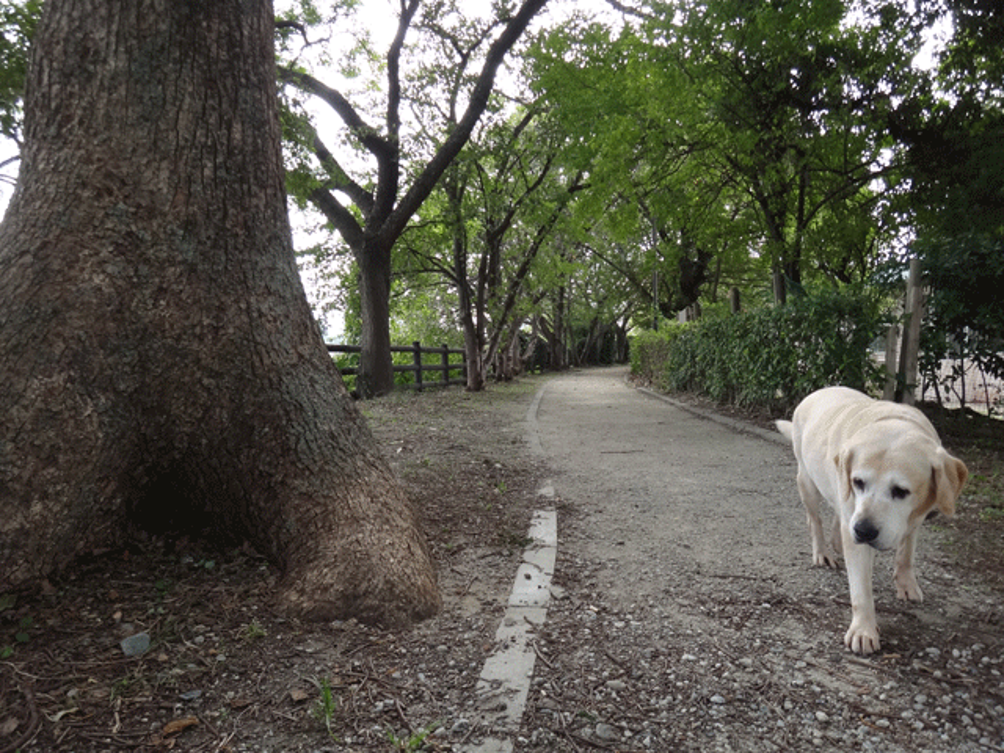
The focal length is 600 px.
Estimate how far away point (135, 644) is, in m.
2.241
